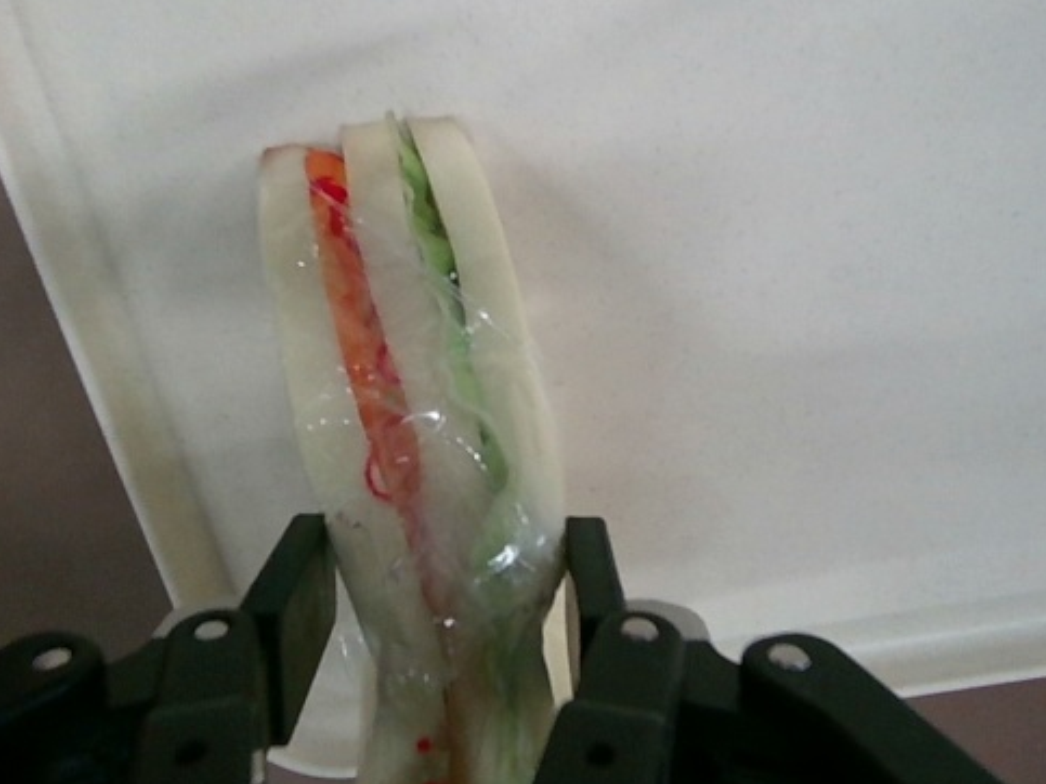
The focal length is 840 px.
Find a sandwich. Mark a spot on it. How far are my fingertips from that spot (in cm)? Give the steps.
Where the fingertips would meet: at (452, 555), depth ≈ 16.3 cm
Sandwich: at (414, 406), depth ≈ 15.2 cm
Forward = object depth − fingertip depth = 15.2 − 16.3 = -1.1 cm
Right of the fingertips ≈ -0.6 cm
Down from the fingertips ≈ -3.1 cm
Total distance = √(forward² + right² + down²) = √((-1.1)² + (-0.6)² + (-3.1)²) = 3.3 cm
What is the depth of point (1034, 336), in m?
0.207
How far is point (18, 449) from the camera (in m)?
0.225
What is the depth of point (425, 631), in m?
0.141
